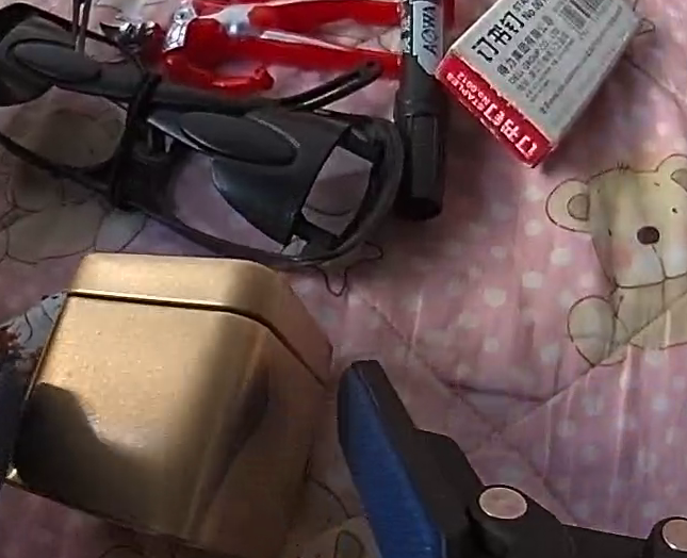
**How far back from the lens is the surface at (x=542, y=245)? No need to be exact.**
17 cm

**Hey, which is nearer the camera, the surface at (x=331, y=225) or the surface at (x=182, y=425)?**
the surface at (x=182, y=425)

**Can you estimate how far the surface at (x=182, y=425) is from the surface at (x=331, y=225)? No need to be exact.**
8 cm

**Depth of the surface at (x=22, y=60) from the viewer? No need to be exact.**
17 cm

